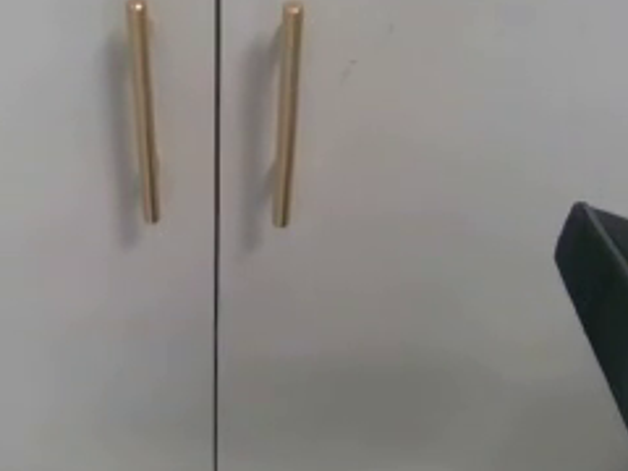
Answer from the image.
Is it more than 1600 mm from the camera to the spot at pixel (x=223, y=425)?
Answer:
no
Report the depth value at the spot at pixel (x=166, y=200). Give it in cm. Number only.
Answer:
52.4
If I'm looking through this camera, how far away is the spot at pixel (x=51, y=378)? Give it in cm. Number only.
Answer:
63.1
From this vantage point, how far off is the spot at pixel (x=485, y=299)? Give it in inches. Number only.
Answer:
23.5
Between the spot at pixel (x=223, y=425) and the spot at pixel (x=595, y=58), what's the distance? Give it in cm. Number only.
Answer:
38.7
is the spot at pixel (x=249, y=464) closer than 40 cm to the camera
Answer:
no
